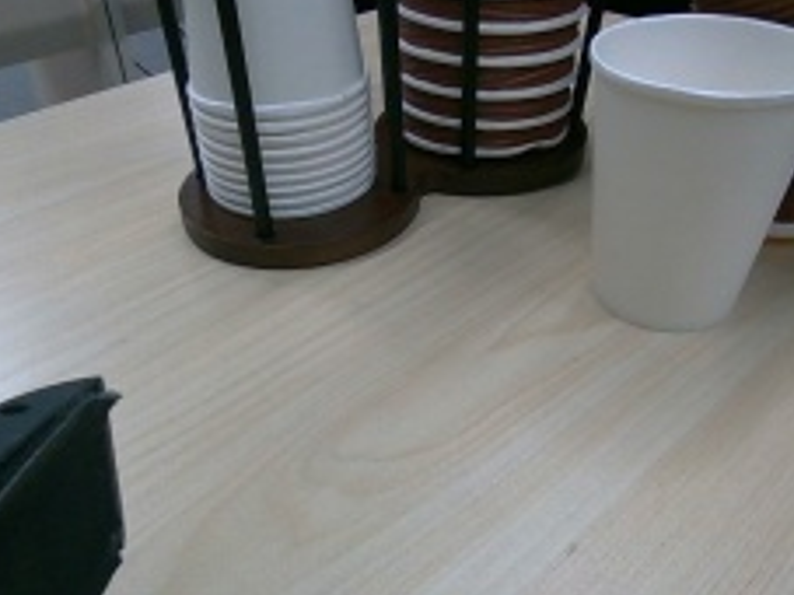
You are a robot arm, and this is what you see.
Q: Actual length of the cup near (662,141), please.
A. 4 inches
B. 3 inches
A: A
